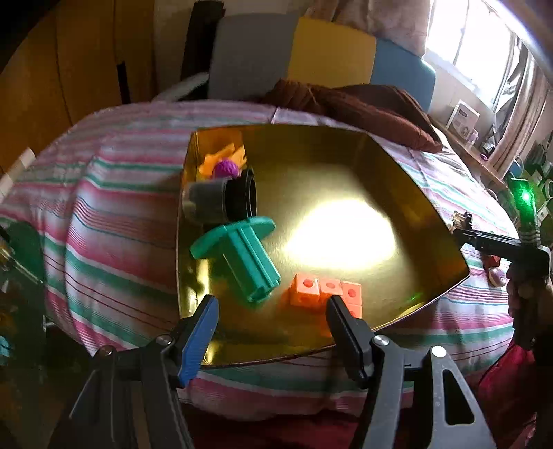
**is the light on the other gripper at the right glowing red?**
No, the light on that gripper is glowing green.

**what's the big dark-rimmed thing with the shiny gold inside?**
It's an open box with a few objects in it.

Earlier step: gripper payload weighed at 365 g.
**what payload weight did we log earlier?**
365 g

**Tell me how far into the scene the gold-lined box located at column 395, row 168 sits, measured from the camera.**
255 mm.

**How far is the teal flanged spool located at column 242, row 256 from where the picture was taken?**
155 mm.

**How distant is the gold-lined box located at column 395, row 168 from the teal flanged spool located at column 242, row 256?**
251 mm.

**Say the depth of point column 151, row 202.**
236 mm.

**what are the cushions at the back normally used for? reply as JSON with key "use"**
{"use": "resting or leaning on"}

